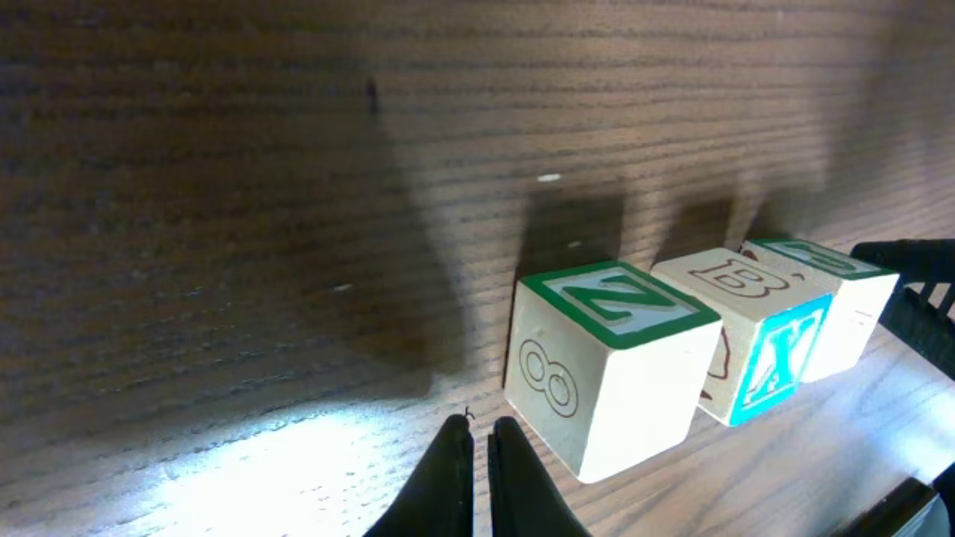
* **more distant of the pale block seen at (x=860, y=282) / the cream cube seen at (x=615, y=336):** pale block
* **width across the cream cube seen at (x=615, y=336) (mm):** 39
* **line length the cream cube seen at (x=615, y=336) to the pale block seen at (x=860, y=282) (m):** 0.079
